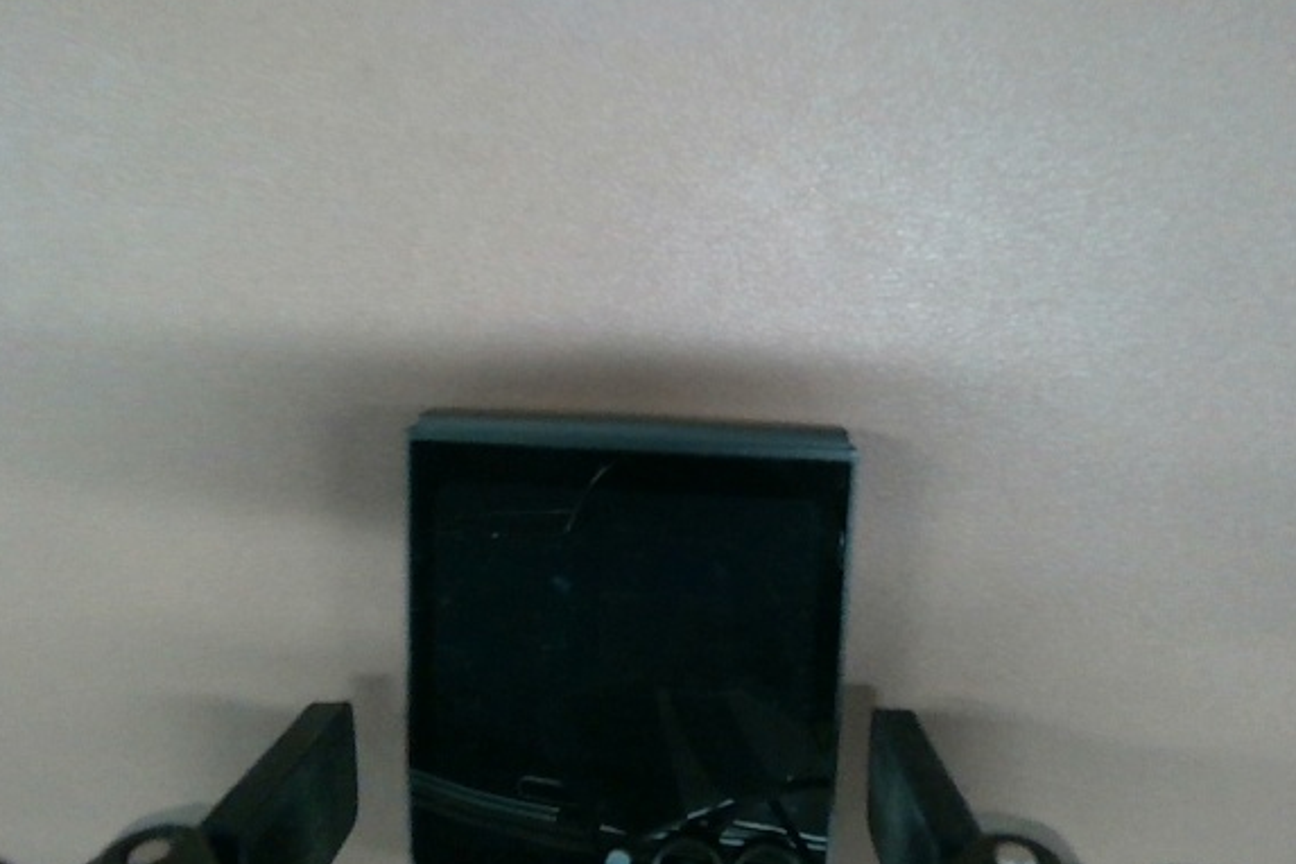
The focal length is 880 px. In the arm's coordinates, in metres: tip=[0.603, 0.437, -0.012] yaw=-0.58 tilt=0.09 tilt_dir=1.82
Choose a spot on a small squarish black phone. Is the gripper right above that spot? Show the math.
Small squarish black phone: pixel (627, 659)
Spot straight below the gripper: (619, 727)
Error right in the picture ≈ 0.004 m
Error up in the picture ≈ 0.021 m
Picture right, in the arm's axes = (cos(yaw), sin(yaw)) = (cos(-0.58), sin(-0.58)) = (0.836, -0.548)
Picture up, in the arm's axes = (-sin(yaw), cos(yaw)) = (0.548, 0.836)
Move = error right · picture right + error up · picture up = 0.004 · (0.836, -0.548) + 0.021 · (0.548, 0.836) = (0.015, 0.015) m
New position = tip + move = (0.603, 0.437) + (0.015, 0.015) = (0.618, 0.452) m
Distance to move = √(0.015² + 0.015²) = 0.021 m
Lined up (within 0.02 m)? 0.021 ≥ 0.02, so no
